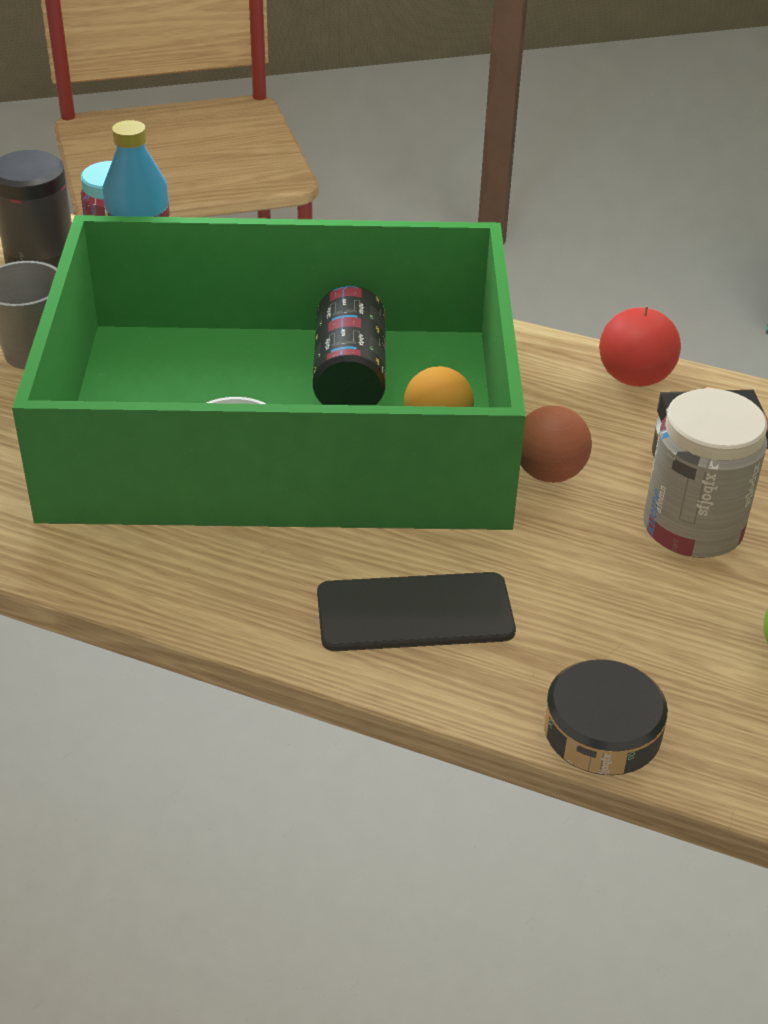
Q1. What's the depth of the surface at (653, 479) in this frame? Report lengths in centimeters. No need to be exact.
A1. 114 cm

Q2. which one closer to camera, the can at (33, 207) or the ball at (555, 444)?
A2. the ball

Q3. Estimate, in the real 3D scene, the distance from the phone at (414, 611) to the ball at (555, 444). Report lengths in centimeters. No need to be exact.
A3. 20 cm

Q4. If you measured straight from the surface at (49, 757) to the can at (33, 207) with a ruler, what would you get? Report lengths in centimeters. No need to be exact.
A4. 101 cm

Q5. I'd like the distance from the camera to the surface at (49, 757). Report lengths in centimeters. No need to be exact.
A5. 213 cm

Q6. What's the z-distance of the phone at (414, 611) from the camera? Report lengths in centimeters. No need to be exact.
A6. 109 cm

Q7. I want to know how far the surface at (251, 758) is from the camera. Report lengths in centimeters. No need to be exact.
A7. 214 cm

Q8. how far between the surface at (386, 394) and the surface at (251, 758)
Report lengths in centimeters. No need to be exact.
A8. 98 cm

